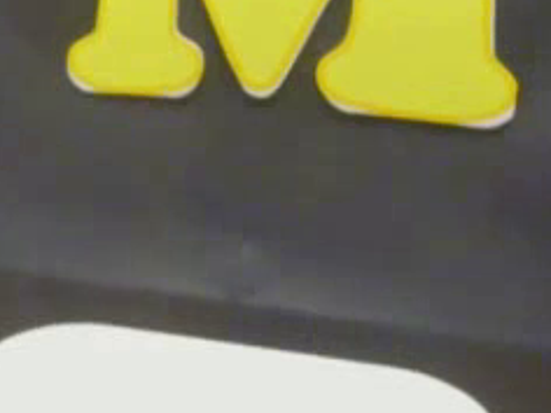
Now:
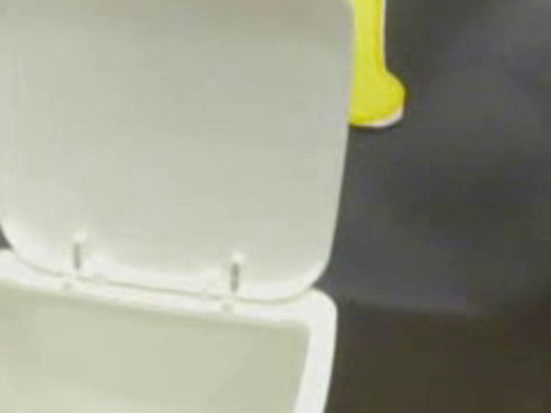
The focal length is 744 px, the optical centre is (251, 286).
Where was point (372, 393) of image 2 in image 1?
out of view
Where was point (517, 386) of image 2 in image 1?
out of view
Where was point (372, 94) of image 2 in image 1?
[479, 87]
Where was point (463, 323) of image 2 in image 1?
out of view
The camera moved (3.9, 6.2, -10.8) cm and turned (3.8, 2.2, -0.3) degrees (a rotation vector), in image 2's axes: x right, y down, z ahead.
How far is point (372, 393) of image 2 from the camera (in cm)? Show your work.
In image 1: out of view, so can't triangulate
Estimated depth ~ 70.6 cm
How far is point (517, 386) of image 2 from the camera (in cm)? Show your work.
In image 1: out of view, so can't triangulate
Estimated depth ~ 67.8 cm
